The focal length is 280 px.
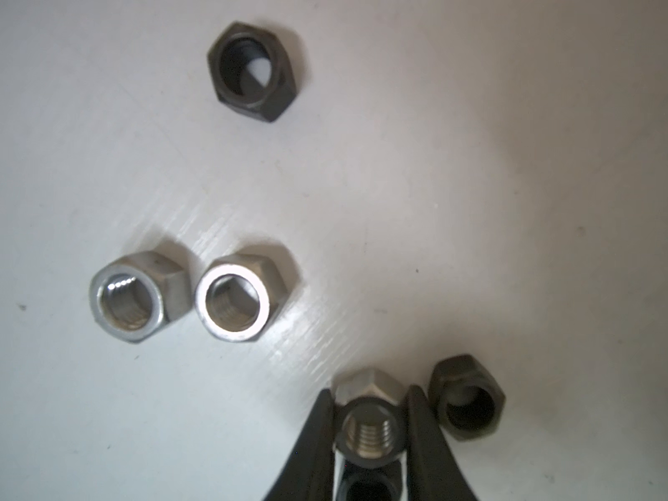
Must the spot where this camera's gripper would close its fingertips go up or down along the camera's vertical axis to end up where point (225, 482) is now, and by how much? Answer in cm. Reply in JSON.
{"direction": "down", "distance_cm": 3.2}

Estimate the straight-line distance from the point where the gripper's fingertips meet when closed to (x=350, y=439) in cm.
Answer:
1.1

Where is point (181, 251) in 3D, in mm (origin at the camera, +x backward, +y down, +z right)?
(-102, 0, -50)

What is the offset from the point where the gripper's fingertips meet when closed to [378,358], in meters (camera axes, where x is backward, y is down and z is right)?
(-0.002, -0.013, 0.004)

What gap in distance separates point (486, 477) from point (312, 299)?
8.8 centimetres

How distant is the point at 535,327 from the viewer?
87 mm

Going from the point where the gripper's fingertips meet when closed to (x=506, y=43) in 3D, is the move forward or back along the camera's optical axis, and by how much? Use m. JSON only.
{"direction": "back", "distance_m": 0.019}

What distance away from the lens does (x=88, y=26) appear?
0.095 metres

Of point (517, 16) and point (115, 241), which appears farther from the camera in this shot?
point (115, 241)

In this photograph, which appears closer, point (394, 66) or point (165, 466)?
point (394, 66)

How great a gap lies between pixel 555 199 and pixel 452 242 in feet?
0.112

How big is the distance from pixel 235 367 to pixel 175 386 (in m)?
0.023

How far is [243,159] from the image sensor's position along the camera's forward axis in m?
0.093

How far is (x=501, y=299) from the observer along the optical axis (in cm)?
8.7

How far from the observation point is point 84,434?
11.7 centimetres

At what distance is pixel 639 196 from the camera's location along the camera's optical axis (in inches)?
2.96

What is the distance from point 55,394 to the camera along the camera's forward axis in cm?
11.6

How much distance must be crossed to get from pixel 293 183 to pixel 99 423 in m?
0.109

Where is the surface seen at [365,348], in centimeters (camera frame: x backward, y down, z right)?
(-9.7, 3.2, 1.1)

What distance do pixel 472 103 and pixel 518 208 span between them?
34mm

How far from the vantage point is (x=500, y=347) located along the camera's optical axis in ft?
0.294

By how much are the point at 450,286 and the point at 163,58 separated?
0.112 metres

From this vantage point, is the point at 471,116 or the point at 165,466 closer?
the point at 471,116

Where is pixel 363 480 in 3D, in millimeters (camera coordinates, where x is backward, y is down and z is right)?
(-90, 68, 10)

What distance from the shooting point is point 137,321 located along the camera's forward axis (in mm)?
99
